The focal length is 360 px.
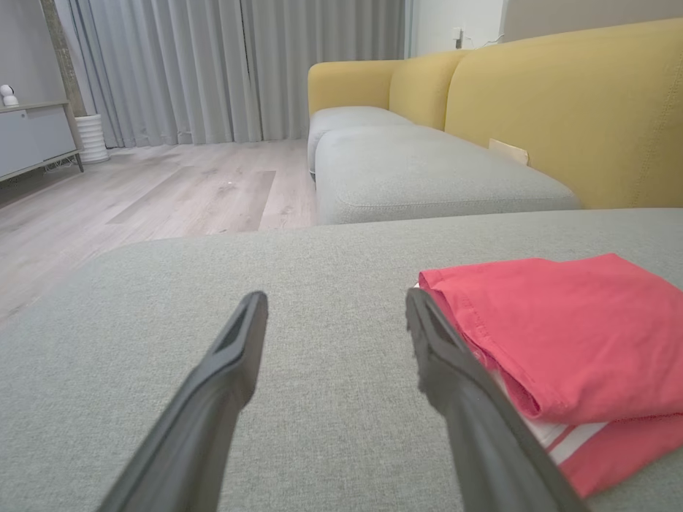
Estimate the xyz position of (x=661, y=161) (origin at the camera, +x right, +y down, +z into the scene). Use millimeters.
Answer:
(614, -183, 678)

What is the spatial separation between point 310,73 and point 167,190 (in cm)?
147.5

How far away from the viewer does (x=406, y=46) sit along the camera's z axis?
3378mm

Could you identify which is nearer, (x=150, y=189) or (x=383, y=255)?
(x=383, y=255)

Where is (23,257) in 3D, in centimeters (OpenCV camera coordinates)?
(-124.5, 0.4, 133.4)

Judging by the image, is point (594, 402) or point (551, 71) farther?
point (551, 71)

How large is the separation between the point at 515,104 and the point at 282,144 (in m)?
2.66

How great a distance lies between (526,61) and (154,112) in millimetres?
3580

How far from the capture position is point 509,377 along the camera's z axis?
0.705 feet

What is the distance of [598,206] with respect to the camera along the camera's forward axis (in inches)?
31.07

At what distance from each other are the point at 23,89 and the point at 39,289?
2.35 metres

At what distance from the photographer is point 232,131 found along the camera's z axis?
369.0 centimetres

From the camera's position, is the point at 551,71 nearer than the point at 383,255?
No

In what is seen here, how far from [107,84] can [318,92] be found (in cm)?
220.5

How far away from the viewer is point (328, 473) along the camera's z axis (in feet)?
0.66

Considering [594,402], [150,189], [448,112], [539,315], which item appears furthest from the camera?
[150,189]

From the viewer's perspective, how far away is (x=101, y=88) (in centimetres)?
339.6

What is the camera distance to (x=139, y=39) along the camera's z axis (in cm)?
326.9

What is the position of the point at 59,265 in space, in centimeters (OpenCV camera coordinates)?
(-103.3, 3.4, 125.9)

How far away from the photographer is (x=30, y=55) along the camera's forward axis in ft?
8.40

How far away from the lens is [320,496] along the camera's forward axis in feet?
0.62

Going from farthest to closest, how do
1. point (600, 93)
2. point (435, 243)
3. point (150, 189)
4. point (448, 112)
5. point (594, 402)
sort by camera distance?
point (150, 189) > point (448, 112) > point (600, 93) > point (435, 243) > point (594, 402)

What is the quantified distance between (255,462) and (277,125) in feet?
12.65
